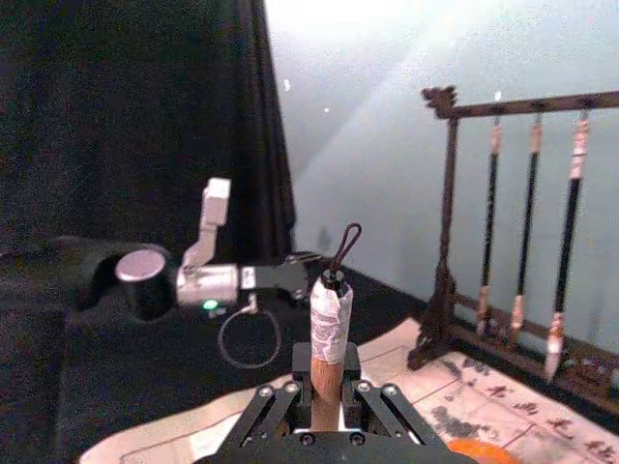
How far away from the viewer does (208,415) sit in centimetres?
46.3

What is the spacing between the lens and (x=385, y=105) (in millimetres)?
733

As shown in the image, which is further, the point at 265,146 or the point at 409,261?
the point at 265,146

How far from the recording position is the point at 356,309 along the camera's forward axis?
0.716 meters

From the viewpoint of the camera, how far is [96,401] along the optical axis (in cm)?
50.6

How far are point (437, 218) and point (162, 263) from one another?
0.460 meters

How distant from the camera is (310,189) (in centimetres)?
103.0

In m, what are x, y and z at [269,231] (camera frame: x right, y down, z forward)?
(-0.112, -0.003, 1.127)

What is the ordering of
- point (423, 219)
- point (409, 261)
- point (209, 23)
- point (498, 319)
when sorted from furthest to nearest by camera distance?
point (209, 23) > point (409, 261) > point (423, 219) > point (498, 319)

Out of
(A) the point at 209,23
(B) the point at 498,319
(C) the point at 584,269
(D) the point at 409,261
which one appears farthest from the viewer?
(A) the point at 209,23

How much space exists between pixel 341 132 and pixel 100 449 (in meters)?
0.718

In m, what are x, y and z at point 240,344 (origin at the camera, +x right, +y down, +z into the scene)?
(-0.109, 0.183, 0.621)

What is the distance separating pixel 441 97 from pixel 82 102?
2.623ft

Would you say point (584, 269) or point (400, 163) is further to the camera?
point (400, 163)

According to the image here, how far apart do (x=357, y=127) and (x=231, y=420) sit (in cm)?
61.2

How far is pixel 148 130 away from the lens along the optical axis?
0.946 meters

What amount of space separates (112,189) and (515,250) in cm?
87.3

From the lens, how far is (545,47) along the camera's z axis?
0.472 m

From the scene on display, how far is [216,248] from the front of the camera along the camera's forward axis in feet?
3.564

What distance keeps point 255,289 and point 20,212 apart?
2.170 feet

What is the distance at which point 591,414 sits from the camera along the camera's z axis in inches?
16.63

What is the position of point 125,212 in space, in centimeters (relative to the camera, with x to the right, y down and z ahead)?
(-45.4, -5.1, 94.5)

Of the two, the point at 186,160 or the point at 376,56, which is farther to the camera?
the point at 186,160
